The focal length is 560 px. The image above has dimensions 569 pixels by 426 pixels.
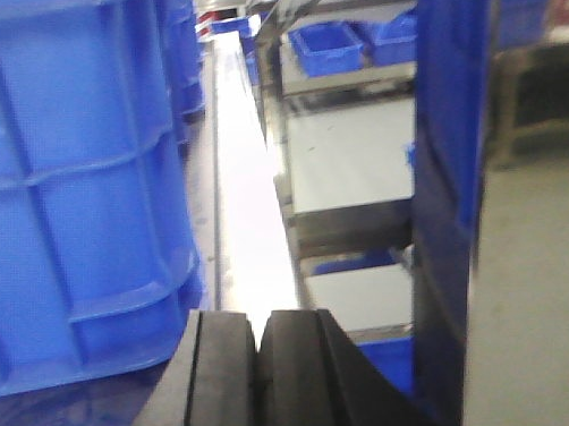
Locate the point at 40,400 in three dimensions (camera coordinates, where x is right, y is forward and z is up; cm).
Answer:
(-9.8, 22.3, -7.5)

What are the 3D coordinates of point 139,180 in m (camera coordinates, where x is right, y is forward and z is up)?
(-0.054, 0.207, 0.012)

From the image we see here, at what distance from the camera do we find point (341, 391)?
0.282ft

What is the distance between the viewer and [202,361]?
96mm

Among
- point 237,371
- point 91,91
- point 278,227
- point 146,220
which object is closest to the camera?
point 237,371

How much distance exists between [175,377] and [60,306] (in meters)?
0.14

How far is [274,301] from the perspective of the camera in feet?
0.90

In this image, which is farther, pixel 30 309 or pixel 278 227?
pixel 278 227

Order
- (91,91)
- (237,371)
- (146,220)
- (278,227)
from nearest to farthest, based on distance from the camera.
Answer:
(237,371) → (91,91) → (146,220) → (278,227)

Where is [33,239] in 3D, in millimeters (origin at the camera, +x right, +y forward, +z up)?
(-91, 200, -10)

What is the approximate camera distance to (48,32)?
0.17m

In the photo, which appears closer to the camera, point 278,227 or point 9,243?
point 9,243

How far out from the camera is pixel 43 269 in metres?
0.21

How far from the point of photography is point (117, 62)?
18.5 centimetres

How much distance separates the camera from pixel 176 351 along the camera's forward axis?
0.328ft

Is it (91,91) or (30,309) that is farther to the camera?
(30,309)

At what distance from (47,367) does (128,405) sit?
3.7 cm

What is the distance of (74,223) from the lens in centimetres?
20.1

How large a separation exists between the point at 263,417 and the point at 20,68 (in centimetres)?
14.3

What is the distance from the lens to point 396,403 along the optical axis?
83 mm

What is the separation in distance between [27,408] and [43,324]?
3.4 centimetres
